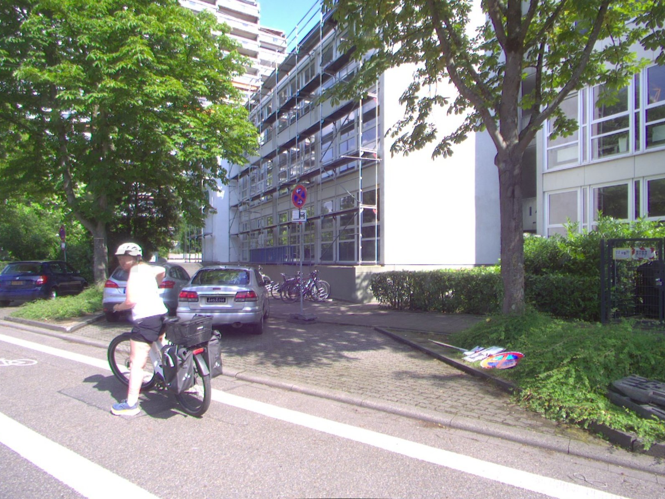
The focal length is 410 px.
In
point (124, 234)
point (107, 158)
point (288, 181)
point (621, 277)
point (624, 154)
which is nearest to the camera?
point (621, 277)

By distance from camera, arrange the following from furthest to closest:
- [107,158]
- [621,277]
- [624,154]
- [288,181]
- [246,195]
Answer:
[246,195] → [288,181] → [624,154] → [107,158] → [621,277]

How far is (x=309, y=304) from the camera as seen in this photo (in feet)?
47.7

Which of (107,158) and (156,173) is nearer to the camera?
(107,158)

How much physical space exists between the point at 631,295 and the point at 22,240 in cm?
3389

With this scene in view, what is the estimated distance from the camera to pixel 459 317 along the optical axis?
10884 mm

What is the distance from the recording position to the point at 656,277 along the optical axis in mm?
10037

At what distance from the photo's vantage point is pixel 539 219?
56.3 feet

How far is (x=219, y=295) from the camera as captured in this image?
7.95m

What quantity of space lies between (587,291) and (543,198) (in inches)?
334

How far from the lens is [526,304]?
6613 millimetres

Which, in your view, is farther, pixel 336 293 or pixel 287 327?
pixel 336 293

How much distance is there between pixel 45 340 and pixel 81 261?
17724mm

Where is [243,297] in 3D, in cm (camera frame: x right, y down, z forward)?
(-173, 91, 793)

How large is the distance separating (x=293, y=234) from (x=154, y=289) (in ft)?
60.6

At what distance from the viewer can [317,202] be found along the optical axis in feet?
65.4

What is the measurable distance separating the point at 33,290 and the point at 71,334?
6665 mm

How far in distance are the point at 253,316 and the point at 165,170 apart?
13.0m

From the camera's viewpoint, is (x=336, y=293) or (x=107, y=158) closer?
(x=107, y=158)

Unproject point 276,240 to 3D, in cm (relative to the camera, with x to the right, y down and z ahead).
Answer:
(-341, -48, 2479)

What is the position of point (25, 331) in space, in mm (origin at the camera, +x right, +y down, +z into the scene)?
(-6876, 1757, 9248)

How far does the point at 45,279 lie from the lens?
13.7 meters

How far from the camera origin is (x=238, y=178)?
30568mm
